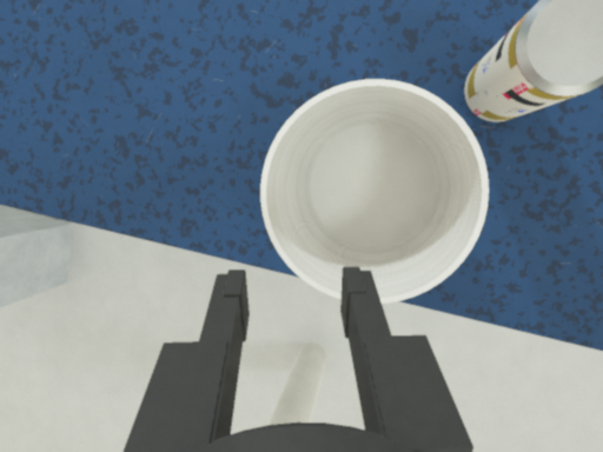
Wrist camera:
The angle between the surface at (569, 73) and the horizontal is 0 deg.
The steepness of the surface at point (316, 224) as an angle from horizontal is 80 deg.
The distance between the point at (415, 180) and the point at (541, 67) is 15.3 centimetres.
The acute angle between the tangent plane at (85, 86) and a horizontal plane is 0 deg.
